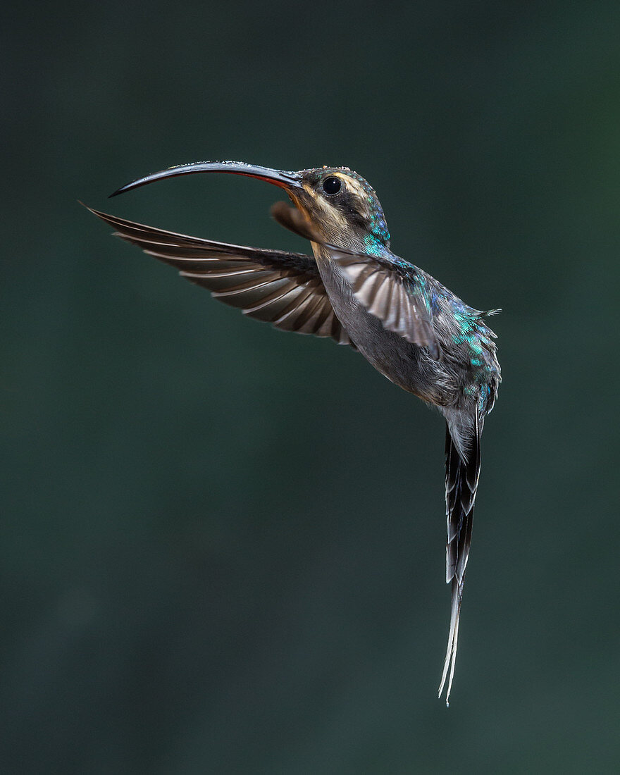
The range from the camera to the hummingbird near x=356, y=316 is 23.6 centimetres.
